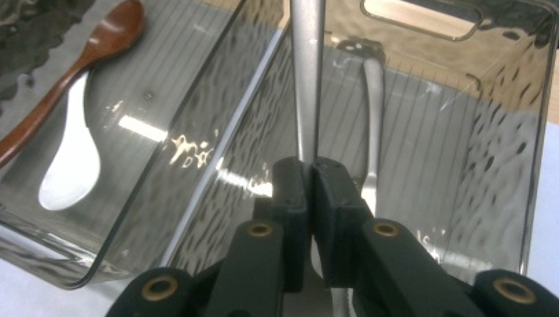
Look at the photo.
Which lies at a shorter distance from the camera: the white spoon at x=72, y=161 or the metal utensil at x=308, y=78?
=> the metal utensil
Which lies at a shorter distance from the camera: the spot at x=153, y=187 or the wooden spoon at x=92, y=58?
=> the spot at x=153, y=187
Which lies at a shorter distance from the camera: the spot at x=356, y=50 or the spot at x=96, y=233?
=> the spot at x=96, y=233
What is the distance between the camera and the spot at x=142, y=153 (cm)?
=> 23.9 centimeters
